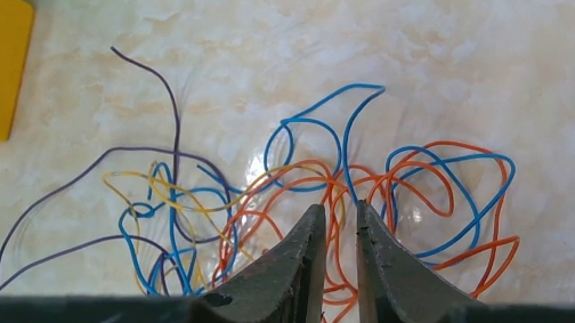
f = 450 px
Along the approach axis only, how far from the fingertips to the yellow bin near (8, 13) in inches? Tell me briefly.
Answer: I'd say 7.3 inches.
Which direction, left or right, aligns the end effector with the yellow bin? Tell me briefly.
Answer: The yellow bin? left.
